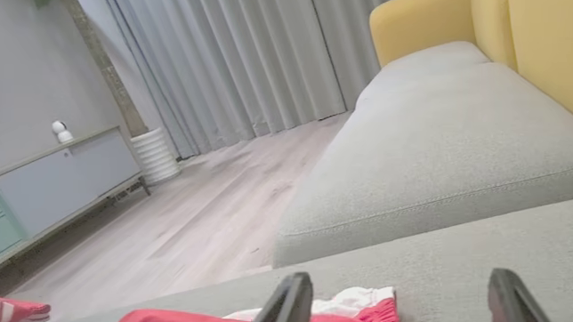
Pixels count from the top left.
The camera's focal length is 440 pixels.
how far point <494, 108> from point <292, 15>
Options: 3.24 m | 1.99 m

3.24 m

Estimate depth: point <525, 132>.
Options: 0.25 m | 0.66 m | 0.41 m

0.66 m

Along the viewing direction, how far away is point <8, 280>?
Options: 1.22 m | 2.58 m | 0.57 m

2.58 m

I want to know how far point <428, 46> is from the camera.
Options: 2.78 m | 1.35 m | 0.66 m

2.78 m

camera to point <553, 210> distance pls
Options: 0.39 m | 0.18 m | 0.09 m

0.39 m

